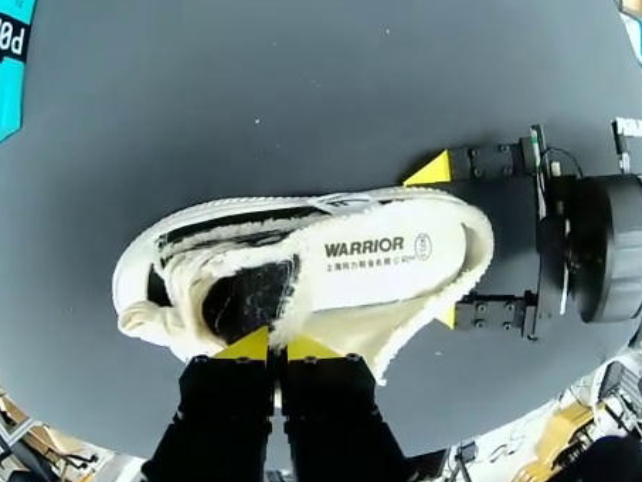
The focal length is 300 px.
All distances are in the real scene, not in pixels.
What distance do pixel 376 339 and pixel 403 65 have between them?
0.186m

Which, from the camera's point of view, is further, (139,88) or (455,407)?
(455,407)

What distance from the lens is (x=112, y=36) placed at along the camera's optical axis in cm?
17.3

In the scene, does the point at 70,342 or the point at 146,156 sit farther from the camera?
the point at 70,342

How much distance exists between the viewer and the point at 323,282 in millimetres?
197

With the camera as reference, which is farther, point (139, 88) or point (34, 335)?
point (34, 335)

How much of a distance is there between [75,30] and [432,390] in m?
0.506

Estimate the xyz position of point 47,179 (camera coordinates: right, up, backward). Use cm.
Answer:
(-26.6, 5.7, -19.8)

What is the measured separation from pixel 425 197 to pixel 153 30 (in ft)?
0.826

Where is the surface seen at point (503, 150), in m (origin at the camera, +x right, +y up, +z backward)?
(0.116, 0.053, -0.156)

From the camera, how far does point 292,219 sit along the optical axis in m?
0.187

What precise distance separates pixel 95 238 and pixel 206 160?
0.130 m

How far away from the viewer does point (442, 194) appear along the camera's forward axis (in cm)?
17.9

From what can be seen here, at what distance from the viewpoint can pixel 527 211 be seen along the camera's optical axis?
21.4cm

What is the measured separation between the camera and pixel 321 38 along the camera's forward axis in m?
0.184

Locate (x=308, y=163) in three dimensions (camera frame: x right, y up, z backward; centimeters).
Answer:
(-0.8, 5.3, -20.3)

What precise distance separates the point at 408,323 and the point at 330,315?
0.055 metres

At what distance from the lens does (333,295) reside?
19.7cm

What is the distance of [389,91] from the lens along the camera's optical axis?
0.193 metres

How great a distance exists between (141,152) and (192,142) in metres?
0.047

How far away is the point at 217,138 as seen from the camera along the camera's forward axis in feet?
0.648
